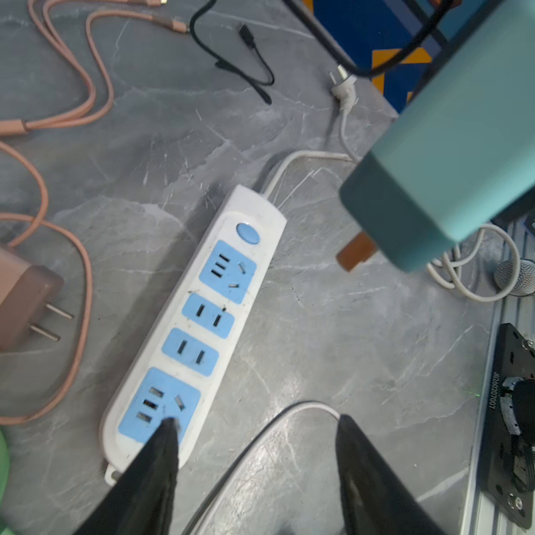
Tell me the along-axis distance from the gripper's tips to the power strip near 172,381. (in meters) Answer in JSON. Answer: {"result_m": 0.064}
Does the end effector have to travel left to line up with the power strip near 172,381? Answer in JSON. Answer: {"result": true}
